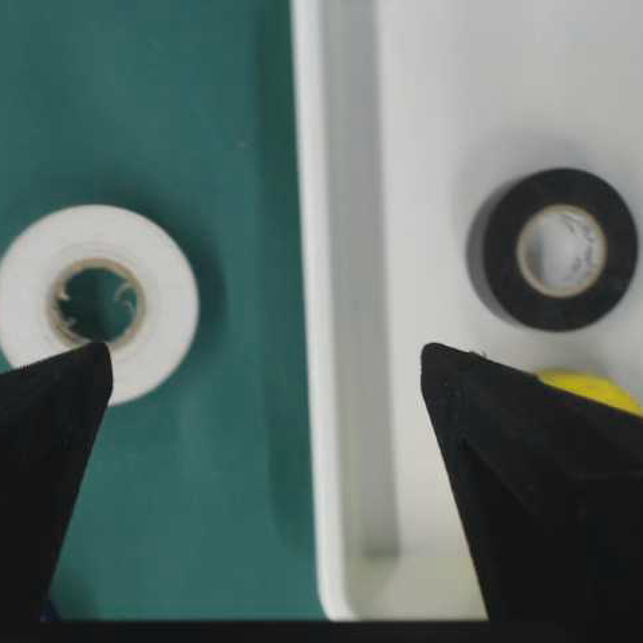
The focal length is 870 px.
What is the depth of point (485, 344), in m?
0.366
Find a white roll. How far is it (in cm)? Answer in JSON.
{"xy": [74, 240], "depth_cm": 32.2}
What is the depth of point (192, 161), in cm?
34.3
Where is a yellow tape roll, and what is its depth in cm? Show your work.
Location: (595, 385)
Edge pixels: (544, 370), (636, 402)
Apparent size = √((636 − 544)² + (402 − 370)²) = 97 px
Physical size ≈ 3.9 cm
Distance from the camera = focal length × physical size / apparent size = 870 × 3.9 / 97 = 35.0 cm
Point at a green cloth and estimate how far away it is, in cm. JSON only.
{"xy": [148, 107], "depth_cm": 33.9}
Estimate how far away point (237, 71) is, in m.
0.343
